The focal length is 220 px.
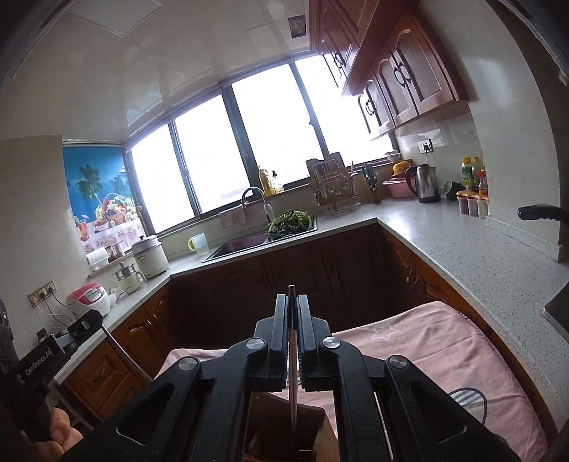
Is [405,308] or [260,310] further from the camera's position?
[260,310]

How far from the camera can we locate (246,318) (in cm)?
142.5

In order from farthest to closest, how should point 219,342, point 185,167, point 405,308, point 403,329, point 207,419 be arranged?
point 185,167
point 219,342
point 405,308
point 403,329
point 207,419

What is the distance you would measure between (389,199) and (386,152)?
48.3cm

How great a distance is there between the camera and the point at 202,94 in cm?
163.8

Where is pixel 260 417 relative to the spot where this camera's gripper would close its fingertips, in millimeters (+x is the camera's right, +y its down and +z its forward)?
(-35, 168, 69)

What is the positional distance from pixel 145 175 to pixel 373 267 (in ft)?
7.84

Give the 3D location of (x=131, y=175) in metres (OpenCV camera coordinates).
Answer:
(-1.777, -0.775, 1.901)

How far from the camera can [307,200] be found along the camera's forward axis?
5.485 feet

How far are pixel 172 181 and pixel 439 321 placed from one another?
2344 mm

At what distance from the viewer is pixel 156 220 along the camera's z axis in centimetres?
210.2

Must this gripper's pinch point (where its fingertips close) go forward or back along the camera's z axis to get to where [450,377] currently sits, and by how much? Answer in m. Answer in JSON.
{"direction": "forward", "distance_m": 0.113}

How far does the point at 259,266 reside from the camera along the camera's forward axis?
4.229 ft

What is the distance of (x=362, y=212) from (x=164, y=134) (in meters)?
2.07

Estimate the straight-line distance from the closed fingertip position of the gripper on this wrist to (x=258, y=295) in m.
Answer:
1.28

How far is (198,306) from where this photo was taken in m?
1.44

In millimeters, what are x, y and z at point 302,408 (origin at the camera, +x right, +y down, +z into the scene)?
(14, 179, 189)

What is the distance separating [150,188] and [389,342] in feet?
8.22

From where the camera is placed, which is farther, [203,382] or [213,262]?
[213,262]

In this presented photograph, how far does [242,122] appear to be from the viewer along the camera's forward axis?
5.697ft

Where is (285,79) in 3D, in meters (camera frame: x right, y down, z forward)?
(-0.032, -1.502, 1.588)

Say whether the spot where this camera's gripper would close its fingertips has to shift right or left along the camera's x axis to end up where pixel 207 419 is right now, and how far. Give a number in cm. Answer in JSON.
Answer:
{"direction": "left", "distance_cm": 2.3}

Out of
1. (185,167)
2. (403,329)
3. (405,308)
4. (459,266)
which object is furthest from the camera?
(185,167)

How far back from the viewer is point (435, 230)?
2.315 feet

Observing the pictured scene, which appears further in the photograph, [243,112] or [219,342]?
[243,112]

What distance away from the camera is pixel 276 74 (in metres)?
1.57

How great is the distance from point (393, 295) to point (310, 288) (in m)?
0.49
